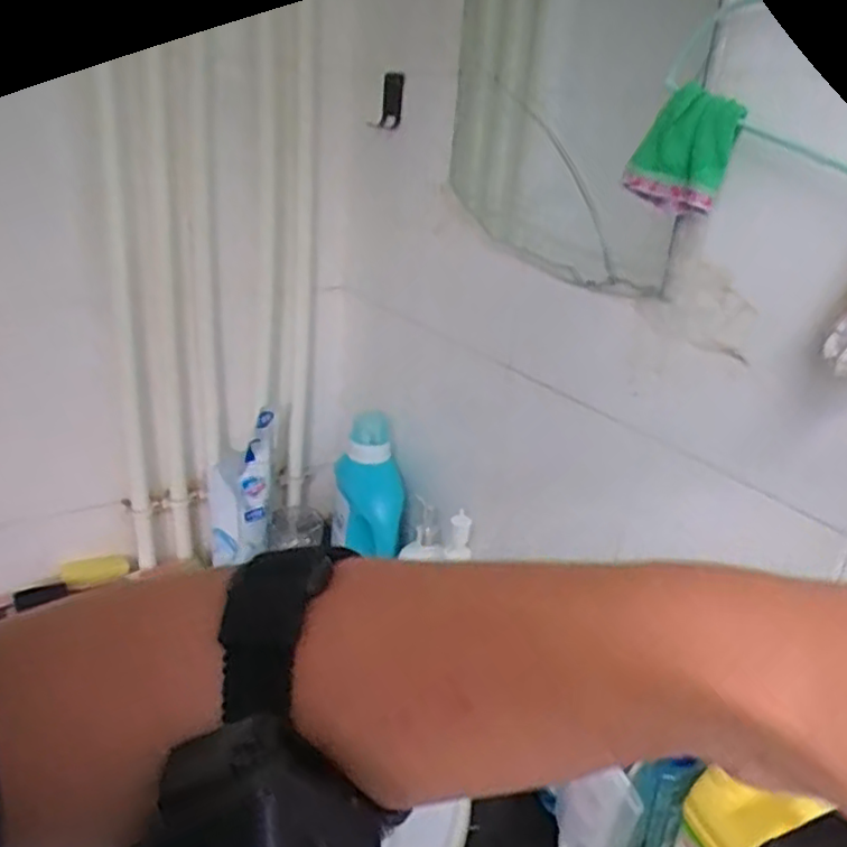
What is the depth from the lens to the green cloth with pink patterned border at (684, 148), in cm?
56.2
